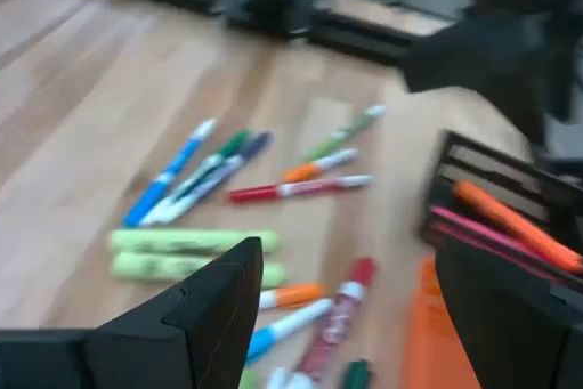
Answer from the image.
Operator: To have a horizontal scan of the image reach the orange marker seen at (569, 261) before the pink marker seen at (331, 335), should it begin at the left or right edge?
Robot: Right
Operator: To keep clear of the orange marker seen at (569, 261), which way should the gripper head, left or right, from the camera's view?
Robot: Left
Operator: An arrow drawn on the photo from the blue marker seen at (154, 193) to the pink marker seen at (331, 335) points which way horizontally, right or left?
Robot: Right
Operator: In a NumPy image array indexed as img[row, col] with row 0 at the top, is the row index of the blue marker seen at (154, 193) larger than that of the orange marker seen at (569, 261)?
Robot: No
